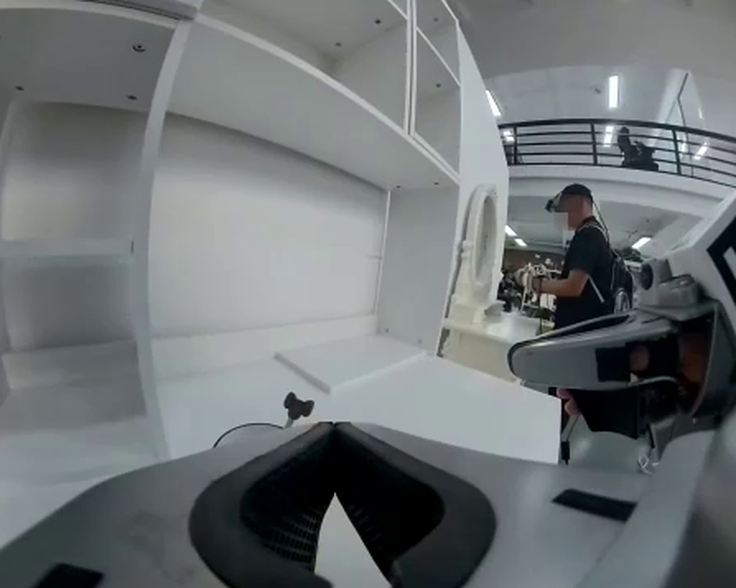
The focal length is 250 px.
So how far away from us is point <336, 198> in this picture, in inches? 25.5 in
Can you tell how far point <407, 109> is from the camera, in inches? 16.9 in
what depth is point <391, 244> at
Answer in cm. 81.1 cm
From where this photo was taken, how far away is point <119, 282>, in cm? 30.1 cm
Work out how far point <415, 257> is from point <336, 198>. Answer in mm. 293 mm
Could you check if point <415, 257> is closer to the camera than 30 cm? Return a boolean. false
